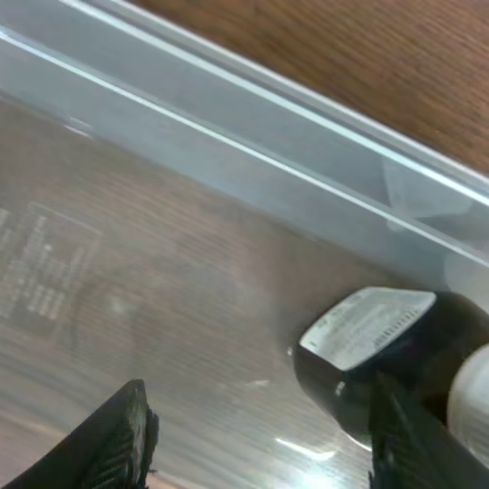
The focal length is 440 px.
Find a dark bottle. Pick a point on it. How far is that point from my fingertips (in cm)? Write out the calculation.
Where the fingertips would meet: pixel (239, 404), depth: about 9.5 cm
Dark bottle: pixel (400, 333), depth: about 12.1 cm
Ahead = object depth - fingertip depth = 12.1 - 9.5 = 2.6 cm
Right of the fingertips: about 4.4 cm
Down from the fingertips: about -1.0 cm
Distance = sqrt(ahead^2 + right^2 + down^2) = sqrt(2.6^2 + 4.4^2 + (-1.0)^2) = 5.2 cm
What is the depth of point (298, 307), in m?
0.183
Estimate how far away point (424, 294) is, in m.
0.133
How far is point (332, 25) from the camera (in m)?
0.189
